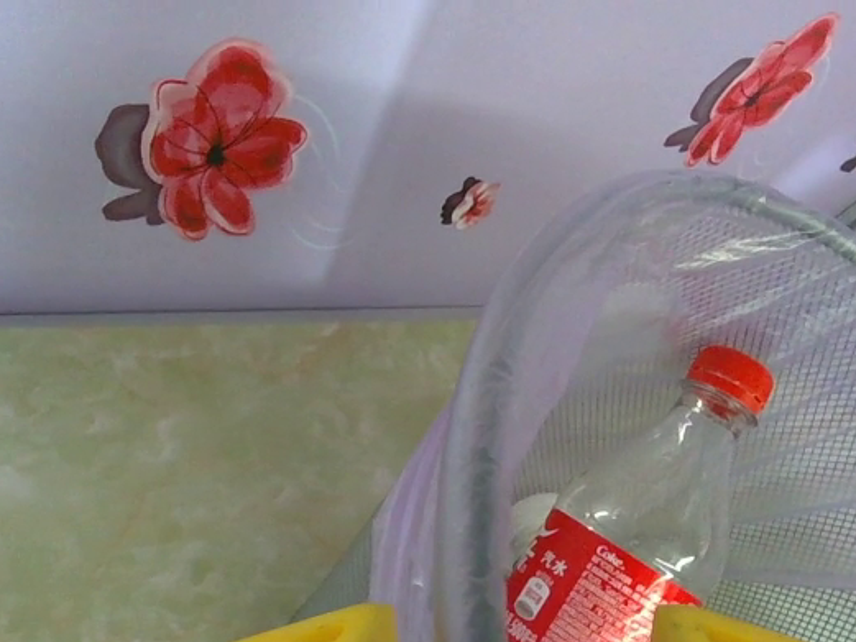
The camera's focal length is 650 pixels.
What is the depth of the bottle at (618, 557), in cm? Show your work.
Actual size: about 5.8 cm
Endpoints: (547, 516), (696, 603)
Apparent size = sqrt((696 - 547)^2 + (603 - 516)^2) = 173 px
Distance from the camera = focal length * actual size / apparent size = 650 * 5.8 / 173 = 21.8 cm
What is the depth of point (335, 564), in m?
0.351
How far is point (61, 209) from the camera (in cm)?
30.2
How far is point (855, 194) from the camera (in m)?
0.621
